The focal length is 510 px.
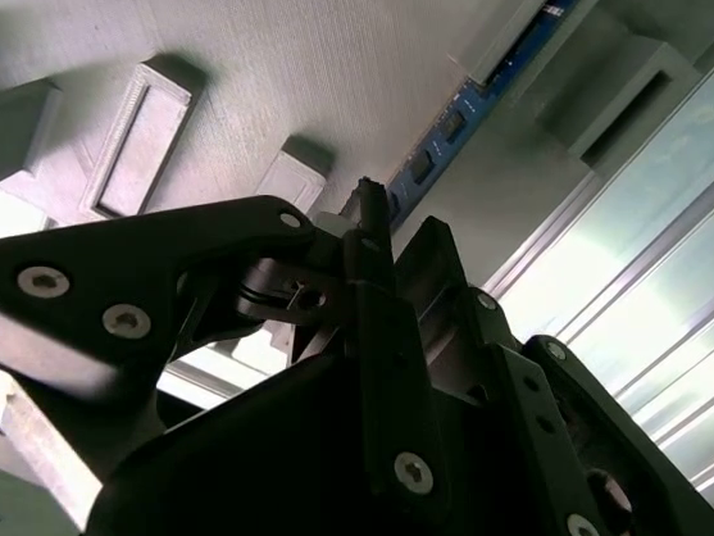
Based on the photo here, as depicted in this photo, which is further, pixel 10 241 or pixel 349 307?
pixel 349 307

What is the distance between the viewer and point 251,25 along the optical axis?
0.149 m

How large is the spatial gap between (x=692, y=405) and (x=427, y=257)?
170 mm

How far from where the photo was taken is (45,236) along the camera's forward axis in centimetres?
8.0

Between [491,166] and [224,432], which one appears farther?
[491,166]

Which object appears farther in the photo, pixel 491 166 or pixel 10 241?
pixel 491 166

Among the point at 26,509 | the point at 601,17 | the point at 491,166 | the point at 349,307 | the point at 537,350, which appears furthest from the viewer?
the point at 26,509

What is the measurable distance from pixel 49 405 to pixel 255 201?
5.9 centimetres

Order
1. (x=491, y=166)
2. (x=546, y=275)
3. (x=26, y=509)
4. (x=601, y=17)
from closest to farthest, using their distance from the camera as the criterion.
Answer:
(x=601, y=17), (x=491, y=166), (x=546, y=275), (x=26, y=509)

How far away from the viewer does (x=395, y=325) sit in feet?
0.311

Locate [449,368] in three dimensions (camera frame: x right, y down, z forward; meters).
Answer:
(0.021, 0.023, 0.115)

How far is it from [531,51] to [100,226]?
10.7 centimetres

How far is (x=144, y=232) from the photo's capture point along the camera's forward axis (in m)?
0.090

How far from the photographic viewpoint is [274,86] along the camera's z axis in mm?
157

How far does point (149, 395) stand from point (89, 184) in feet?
0.379

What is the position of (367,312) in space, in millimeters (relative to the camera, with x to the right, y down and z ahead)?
(2, 8, 94)

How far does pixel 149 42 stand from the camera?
152 mm

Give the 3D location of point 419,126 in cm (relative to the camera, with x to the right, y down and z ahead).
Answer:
(2.0, -4.5, 16.3)

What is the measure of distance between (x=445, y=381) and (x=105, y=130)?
13.5cm

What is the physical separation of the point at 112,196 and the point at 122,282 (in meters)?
0.104

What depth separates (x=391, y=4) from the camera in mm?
145

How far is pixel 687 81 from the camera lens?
12.9cm

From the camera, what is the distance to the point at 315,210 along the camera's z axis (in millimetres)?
178
